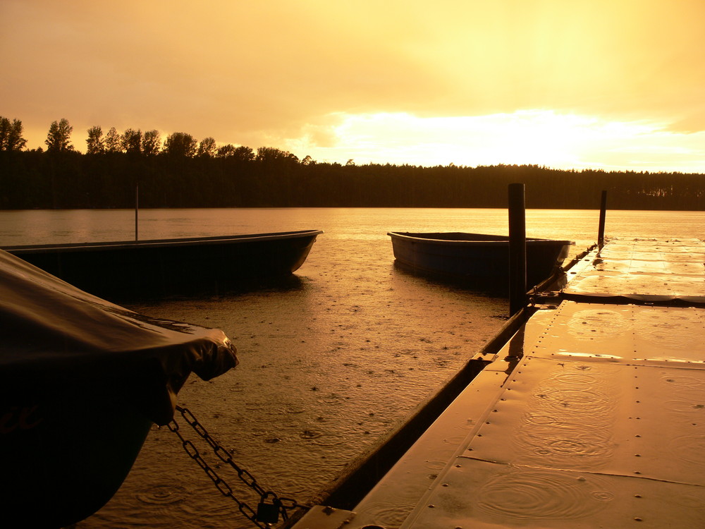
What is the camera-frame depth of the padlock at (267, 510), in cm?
299.2
